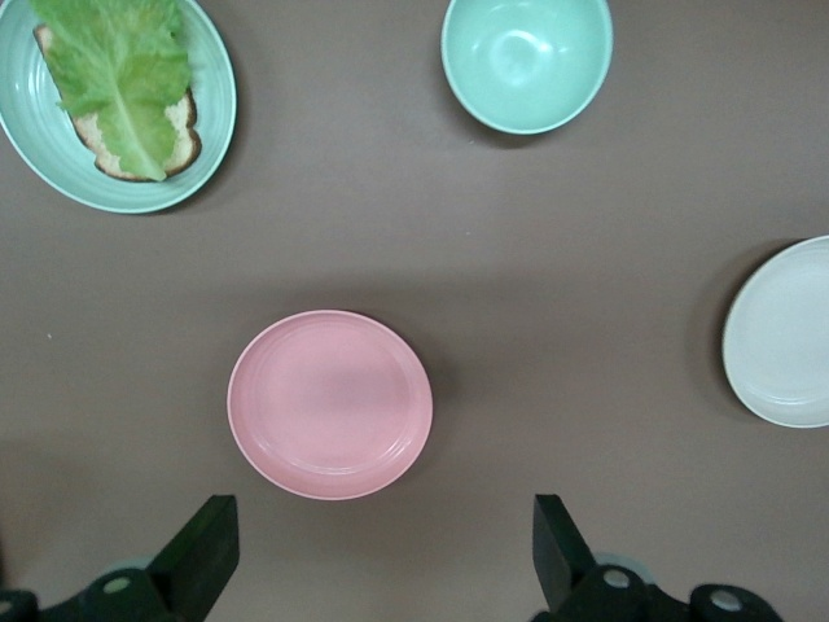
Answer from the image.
As seen in the photo, from the gripper the green bowl located at (x=525, y=61) is off to the right.
For the green bowl located at (x=525, y=61) to get to the pink plate located at (x=329, y=395), it must be dragged across the image to the left.
Gripper direction (vertical, image) to get away from the green bowl located at (x=525, y=61): down.
